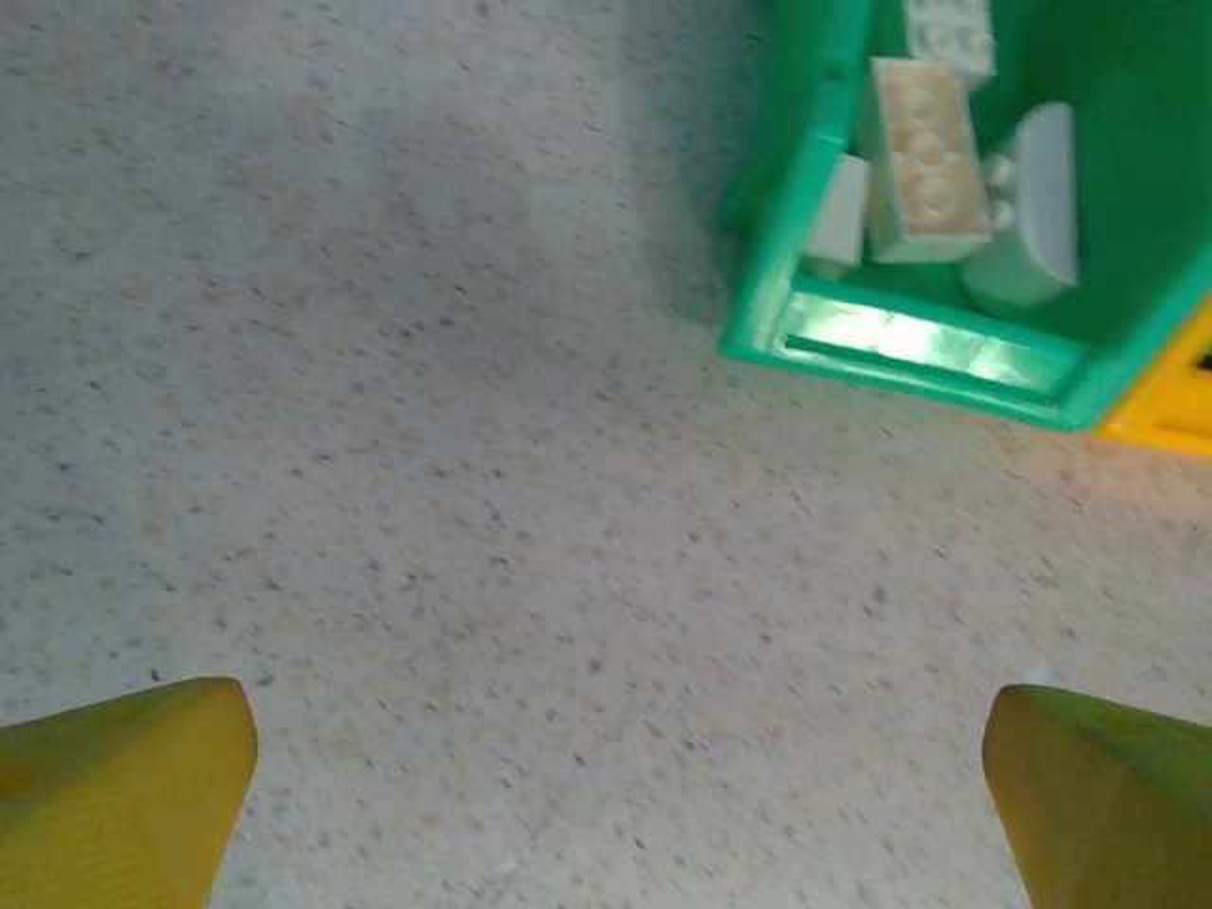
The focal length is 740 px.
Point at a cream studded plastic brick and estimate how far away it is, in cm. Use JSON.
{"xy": [915, 131], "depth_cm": 24.0}
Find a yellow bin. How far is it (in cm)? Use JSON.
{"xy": [1163, 411], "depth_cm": 21.7}
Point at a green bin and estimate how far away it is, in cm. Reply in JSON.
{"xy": [1129, 61], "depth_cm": 22.3}
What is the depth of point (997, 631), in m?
0.24
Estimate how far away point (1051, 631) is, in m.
0.25
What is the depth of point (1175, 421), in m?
0.22
